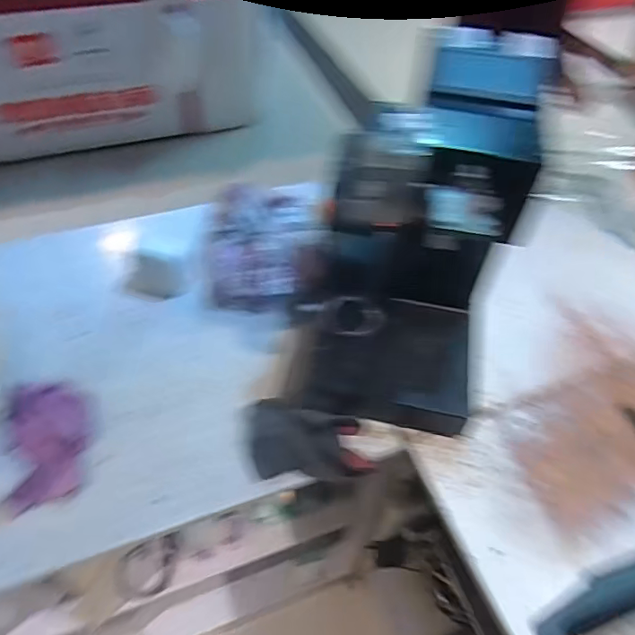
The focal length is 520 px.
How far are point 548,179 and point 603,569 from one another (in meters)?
1.451

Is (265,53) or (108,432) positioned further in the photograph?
(265,53)

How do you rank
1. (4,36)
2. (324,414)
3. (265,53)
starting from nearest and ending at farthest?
(324,414) → (4,36) → (265,53)

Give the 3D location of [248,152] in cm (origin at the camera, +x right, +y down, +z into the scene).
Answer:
(-35.4, -85.4, 268.0)

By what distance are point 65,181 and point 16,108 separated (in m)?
0.408

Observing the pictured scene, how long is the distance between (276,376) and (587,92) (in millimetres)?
1845

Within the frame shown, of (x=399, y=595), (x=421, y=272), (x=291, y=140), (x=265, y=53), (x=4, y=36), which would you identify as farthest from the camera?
(x=291, y=140)

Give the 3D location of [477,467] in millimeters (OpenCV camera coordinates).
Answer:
(223, 209, 722)

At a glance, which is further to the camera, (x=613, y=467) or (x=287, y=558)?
(x=287, y=558)

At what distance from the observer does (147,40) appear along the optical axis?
2064 millimetres

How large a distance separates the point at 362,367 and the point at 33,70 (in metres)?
2.005

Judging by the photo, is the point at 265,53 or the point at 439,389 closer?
the point at 439,389

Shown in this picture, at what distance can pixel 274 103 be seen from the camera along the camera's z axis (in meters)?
2.546

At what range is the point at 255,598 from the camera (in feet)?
3.988

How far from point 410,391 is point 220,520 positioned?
19.10 inches

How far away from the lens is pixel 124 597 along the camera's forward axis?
36.09 inches

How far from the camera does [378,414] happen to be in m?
0.751

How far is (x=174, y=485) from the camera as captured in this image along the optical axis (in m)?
0.697

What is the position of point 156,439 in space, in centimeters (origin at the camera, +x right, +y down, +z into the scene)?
(-22.8, 17.3, 73.5)

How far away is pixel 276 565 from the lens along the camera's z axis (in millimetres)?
1228

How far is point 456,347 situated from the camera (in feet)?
2.504

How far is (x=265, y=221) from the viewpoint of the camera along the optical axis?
936mm

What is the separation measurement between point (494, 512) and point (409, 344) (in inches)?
9.98
